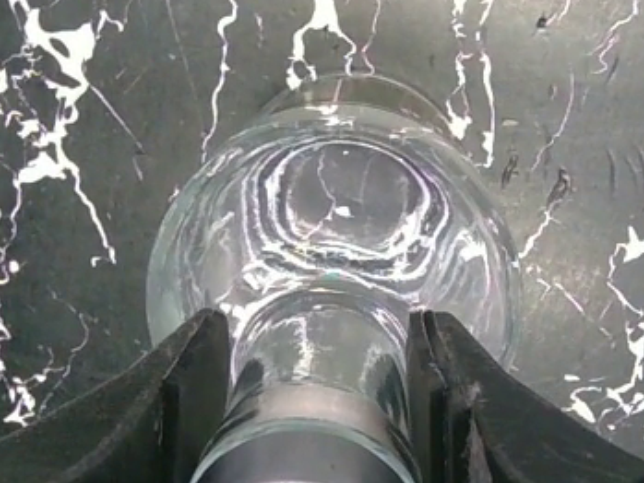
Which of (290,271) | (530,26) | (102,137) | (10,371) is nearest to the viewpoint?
(290,271)

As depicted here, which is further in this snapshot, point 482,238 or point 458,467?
point 482,238

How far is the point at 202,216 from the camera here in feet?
0.595

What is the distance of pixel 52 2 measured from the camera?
1.021ft

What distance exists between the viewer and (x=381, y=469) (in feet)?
0.345

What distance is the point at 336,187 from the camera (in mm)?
177

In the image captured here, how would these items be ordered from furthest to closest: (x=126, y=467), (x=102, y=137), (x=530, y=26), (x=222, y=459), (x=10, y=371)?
(x=10, y=371)
(x=102, y=137)
(x=530, y=26)
(x=222, y=459)
(x=126, y=467)

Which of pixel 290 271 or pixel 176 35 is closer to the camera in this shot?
pixel 290 271

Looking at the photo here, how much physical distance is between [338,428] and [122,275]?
0.811ft

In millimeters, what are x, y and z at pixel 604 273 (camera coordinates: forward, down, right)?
(323, 13, 116)

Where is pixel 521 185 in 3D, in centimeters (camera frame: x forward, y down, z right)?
(31.6, -2.3, 8.0)

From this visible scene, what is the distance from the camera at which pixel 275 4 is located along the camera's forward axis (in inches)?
11.99

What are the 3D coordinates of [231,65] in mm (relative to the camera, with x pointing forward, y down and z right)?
(312, -68, -35)

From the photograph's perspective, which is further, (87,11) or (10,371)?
(10,371)

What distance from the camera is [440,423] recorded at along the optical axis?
0.099m

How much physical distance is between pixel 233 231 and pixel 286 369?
2.23 inches

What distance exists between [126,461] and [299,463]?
0.095 feet

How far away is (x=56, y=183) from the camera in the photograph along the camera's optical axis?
332mm

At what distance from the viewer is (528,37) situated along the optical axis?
0.983ft

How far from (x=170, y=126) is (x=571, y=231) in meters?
0.166

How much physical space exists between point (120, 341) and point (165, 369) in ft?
0.823

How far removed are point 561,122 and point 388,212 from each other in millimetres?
158

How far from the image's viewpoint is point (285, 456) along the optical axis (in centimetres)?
10.3
